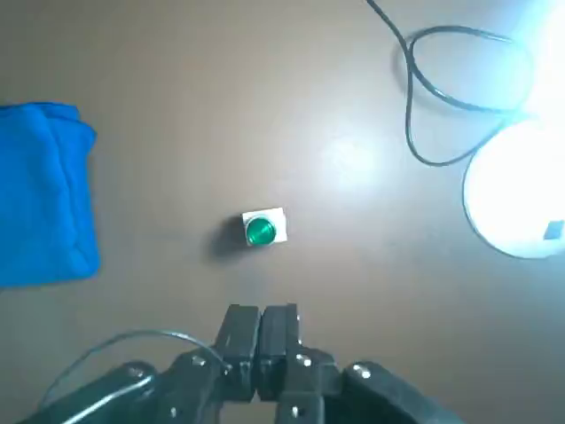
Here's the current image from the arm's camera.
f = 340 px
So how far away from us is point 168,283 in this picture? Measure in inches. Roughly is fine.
about 14in
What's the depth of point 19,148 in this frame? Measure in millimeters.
about 326mm
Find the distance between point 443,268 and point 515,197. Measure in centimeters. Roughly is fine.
about 10cm
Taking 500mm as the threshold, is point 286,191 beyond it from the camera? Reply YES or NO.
NO
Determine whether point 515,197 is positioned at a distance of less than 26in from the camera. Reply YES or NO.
YES
